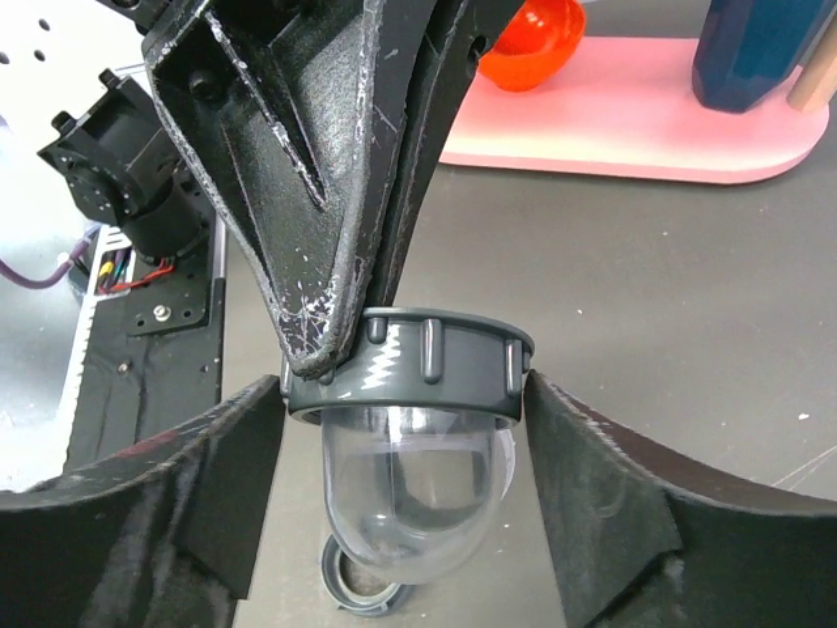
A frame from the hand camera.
The orange bowl seen at [542, 35] lies to the gripper's right.
Ignoring sideways offset, the orange bowl seen at [542, 35] is ahead of the fingertips along the gripper's axis by 425 mm.
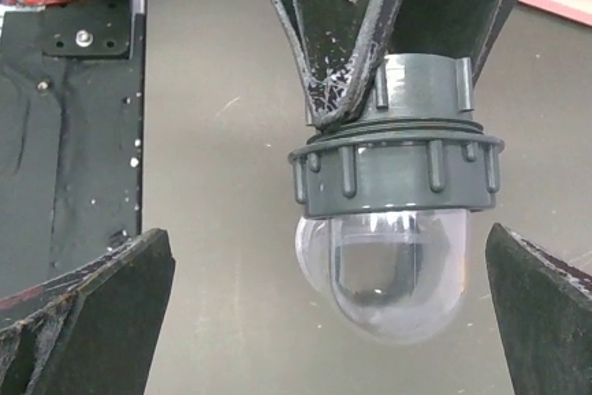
The ribbed grey nut seen at [416, 151] lies to the gripper's right.
Ignoring sideways offset, the ribbed grey nut seen at [416, 151] is ahead of the fingertips along the gripper's axis by 16 mm.
